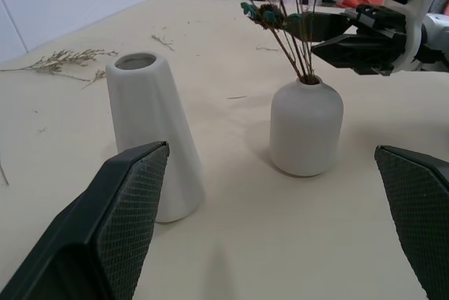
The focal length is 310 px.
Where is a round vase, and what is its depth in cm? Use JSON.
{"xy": [307, 111], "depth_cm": 27.7}
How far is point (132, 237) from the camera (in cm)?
7.3
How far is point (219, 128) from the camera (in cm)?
39.5
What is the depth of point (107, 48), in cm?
61.7
